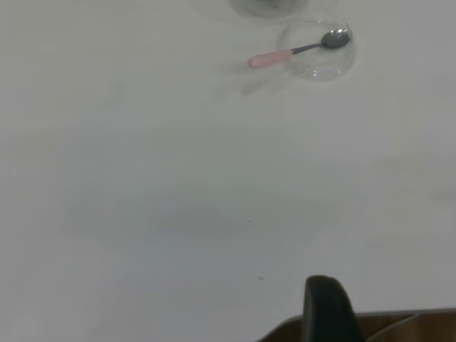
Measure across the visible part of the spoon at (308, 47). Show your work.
True size ≈ 12.3 cm
Edge pixels: (250, 67), (348, 34)
Apparent size = √((348 - 250)² + (67 - 34)²) = 103 px
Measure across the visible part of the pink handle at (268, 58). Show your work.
True size ≈ 5.2 cm
Edge pixels: (248, 63), (292, 54)
Apparent size = √((292 - 248)² + (63 - 54)²) = 45 px
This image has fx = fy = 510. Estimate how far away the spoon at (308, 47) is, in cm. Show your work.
Depth = focal length · true size / apparent size = 510 · 12.3 / 103 = 60.9 cm
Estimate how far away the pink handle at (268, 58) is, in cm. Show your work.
Depth = focal length · true size / apparent size = 510 · 5.2 / 45 = 58.9 cm
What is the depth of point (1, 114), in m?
0.545
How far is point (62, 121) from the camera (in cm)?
54.3
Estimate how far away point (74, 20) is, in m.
0.603
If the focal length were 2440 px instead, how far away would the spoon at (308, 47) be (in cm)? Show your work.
Depth = focal length · true size / apparent size = 2440 · 12.3 / 103 = 291.4 cm
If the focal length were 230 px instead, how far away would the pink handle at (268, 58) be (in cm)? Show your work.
Depth = focal length · true size / apparent size = 230 · 5.2 / 45 = 26.6 cm
